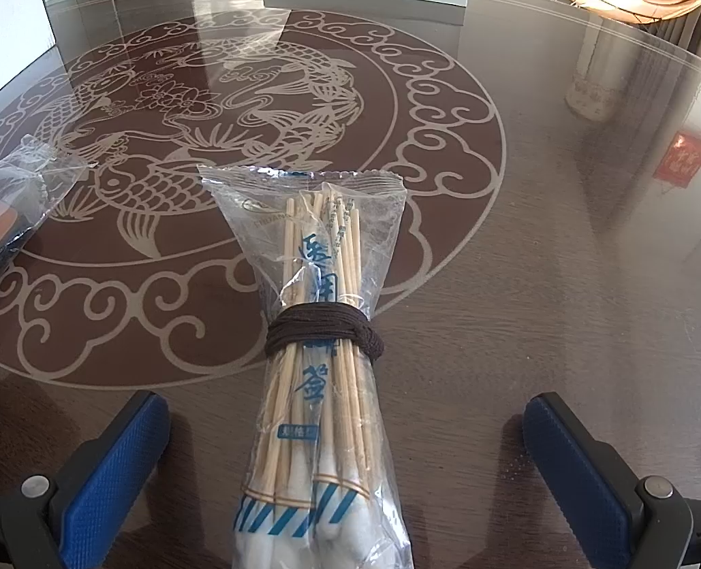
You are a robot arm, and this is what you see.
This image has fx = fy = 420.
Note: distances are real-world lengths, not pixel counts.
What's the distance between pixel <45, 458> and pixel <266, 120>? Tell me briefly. Looks like 16.6 cm.
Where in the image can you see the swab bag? <327, 408>
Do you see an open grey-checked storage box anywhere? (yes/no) no
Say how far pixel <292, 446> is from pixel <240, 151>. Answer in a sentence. I'd say 13.5 cm.
